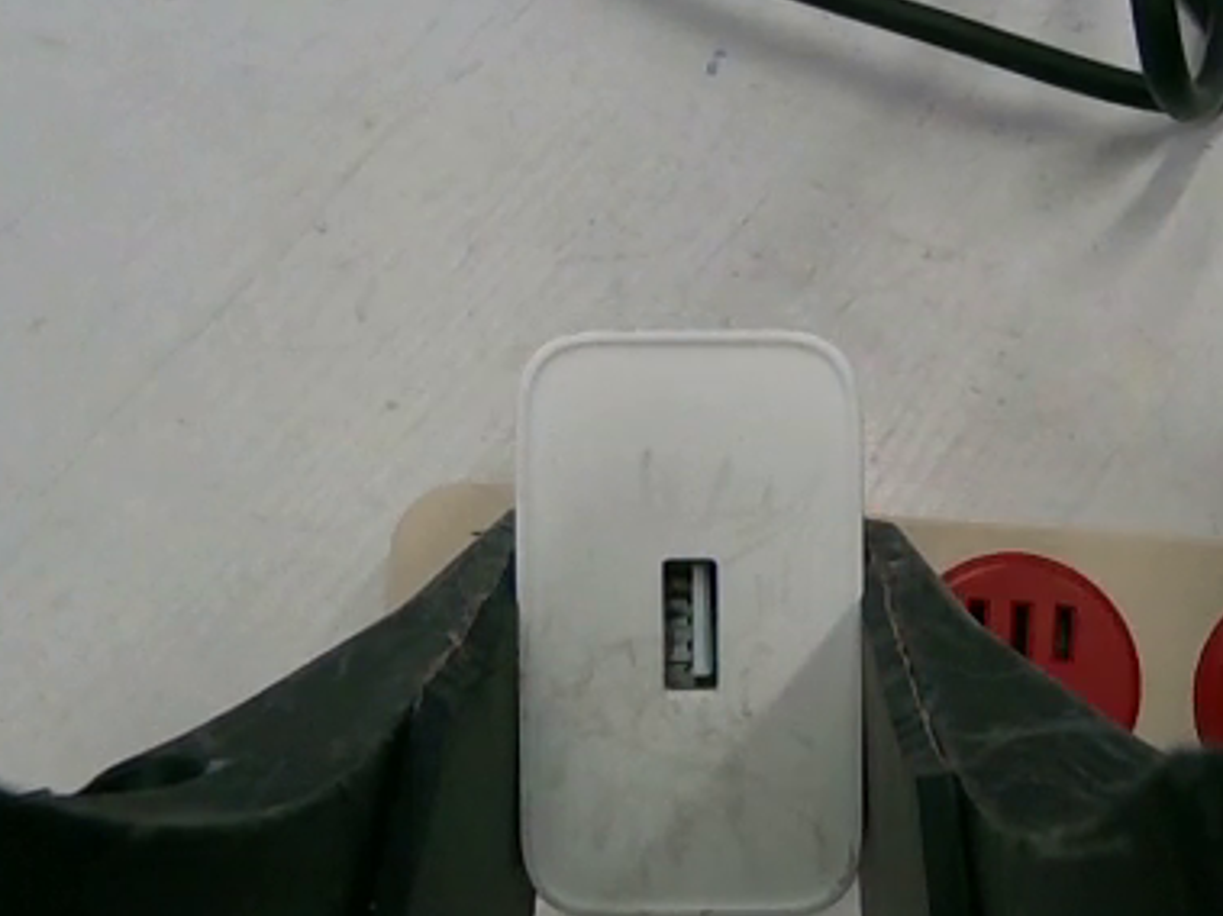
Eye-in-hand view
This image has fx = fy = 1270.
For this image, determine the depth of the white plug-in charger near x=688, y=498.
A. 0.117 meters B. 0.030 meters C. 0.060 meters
A.
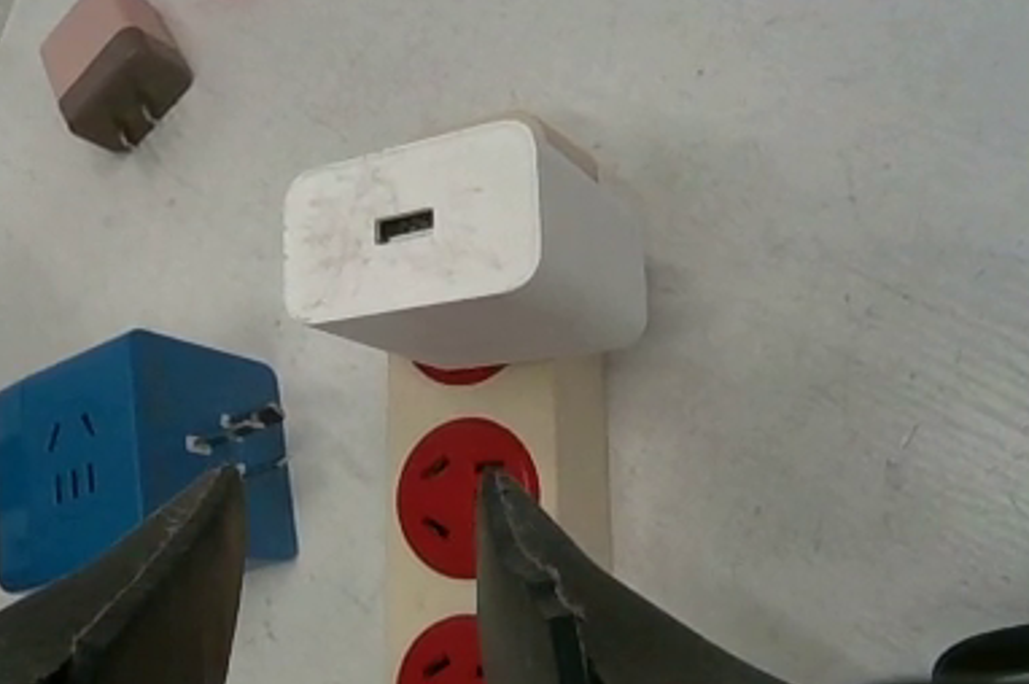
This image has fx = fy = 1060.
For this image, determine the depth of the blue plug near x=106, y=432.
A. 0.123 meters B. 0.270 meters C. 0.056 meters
B.
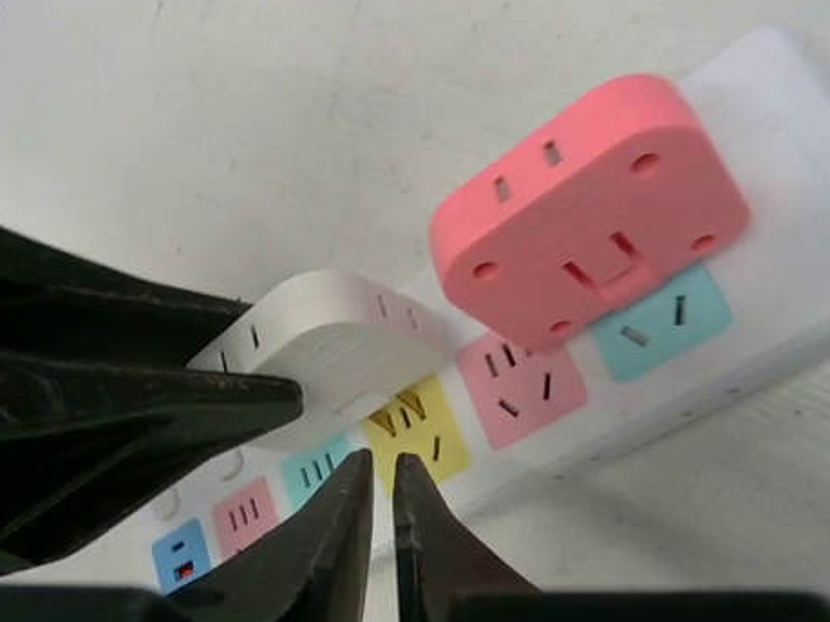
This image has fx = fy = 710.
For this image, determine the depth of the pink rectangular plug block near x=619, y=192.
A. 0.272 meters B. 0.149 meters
B.
